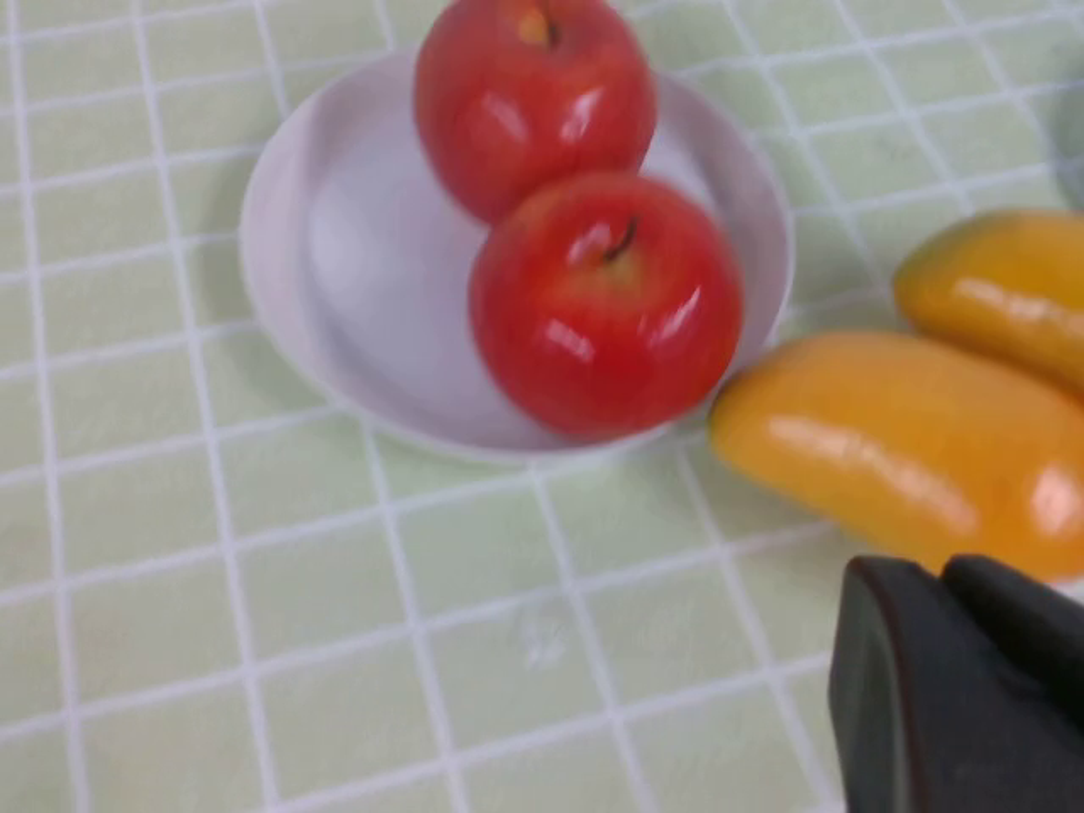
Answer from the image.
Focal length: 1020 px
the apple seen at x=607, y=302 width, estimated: 76 millimeters.
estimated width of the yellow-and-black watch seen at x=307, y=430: Not in this picture.
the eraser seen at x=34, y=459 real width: Not found.
